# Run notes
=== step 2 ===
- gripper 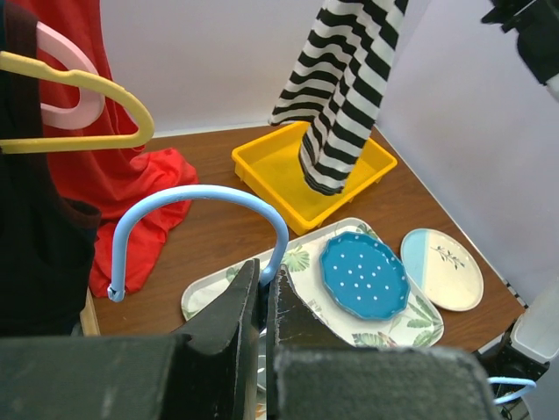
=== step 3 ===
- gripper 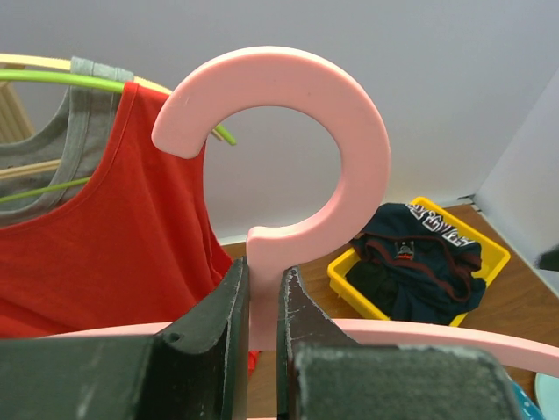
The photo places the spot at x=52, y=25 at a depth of forty-five centimetres.
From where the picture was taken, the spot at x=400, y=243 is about seventy centimetres away.
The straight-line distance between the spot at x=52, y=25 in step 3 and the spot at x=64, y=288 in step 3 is thirty-four centimetres.
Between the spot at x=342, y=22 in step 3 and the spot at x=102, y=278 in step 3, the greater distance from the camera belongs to the spot at x=342, y=22 in step 3.
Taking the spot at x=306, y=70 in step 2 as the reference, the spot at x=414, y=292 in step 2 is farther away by thirteen centimetres.
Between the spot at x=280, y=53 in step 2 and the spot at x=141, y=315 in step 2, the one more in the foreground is the spot at x=141, y=315 in step 2.
